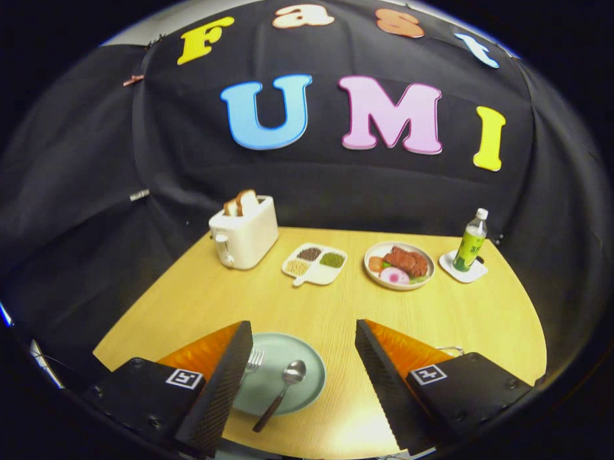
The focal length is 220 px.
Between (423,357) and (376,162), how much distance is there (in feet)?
2.364

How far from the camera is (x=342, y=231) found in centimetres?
82.6

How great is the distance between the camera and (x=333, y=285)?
523 mm

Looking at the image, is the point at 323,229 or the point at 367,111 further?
the point at 323,229

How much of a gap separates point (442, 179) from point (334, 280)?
0.576 metres

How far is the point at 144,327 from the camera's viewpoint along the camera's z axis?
0.366 metres

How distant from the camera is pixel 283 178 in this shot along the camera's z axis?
781 millimetres

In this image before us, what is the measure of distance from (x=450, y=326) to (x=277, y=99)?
0.904 m

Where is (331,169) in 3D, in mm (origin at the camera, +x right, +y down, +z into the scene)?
(85, -246, 733)

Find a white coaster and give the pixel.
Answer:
[464, 271]

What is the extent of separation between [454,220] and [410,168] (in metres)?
0.318

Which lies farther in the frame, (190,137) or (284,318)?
(190,137)

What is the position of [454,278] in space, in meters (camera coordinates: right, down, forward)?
(0.415, 0.148, 0.490)

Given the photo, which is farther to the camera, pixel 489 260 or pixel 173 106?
pixel 173 106

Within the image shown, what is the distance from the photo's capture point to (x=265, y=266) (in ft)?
2.052

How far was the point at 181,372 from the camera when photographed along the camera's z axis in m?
0.060

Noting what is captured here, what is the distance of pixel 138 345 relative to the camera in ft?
1.010

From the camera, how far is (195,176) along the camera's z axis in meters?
0.834
